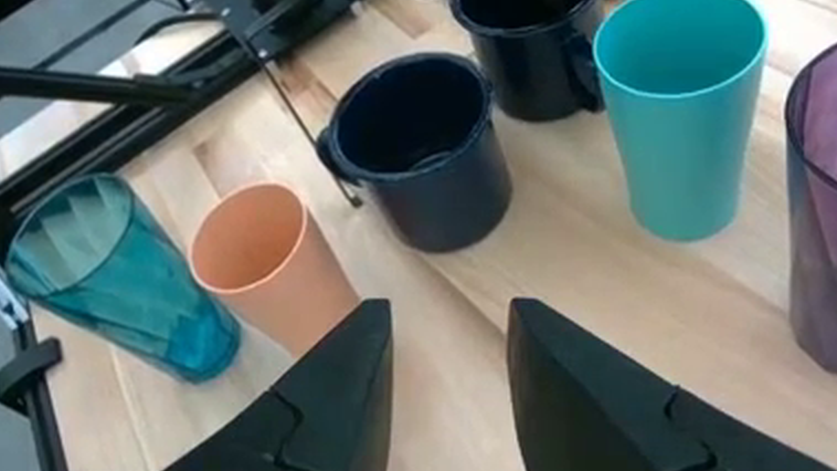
### Find the left/right offset of the navy mug @ <524, 34> relative to the tips of the gripper.
From here, 7.0cm to the right.

### how far forward must the claw go to be level with the navy mug @ <524, 34>
Looks like 35.6cm.

